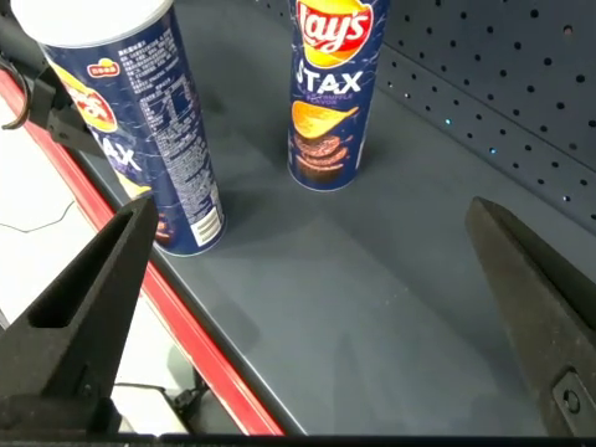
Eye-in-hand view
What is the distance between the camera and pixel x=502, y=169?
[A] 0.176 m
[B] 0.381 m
[B] 0.381 m
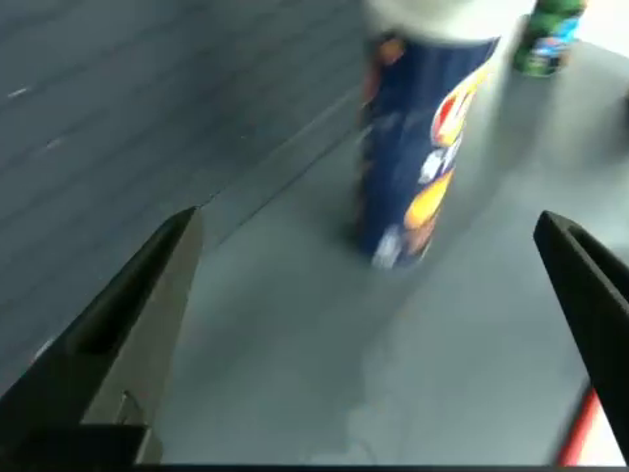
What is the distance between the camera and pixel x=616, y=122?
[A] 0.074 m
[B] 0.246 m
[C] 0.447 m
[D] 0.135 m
[C] 0.447 m
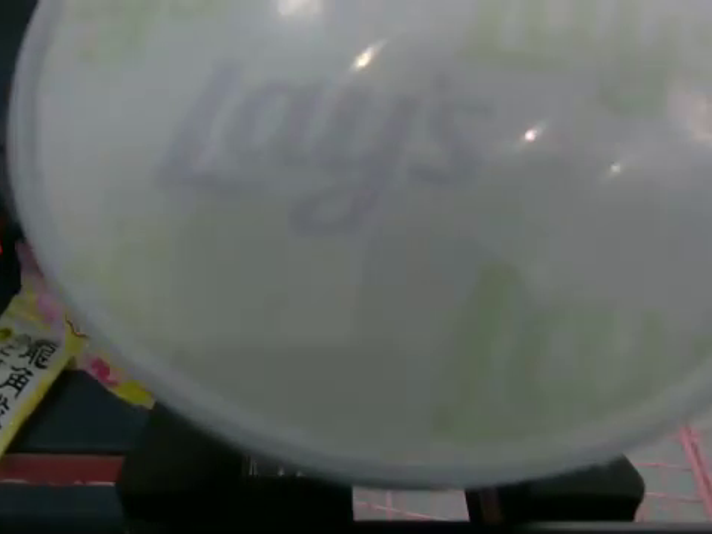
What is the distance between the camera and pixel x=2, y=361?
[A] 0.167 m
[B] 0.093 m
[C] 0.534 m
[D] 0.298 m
[C] 0.534 m
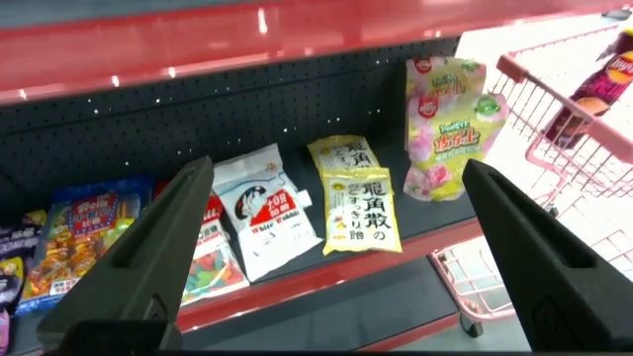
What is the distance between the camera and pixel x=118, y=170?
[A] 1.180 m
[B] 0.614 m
[B] 0.614 m
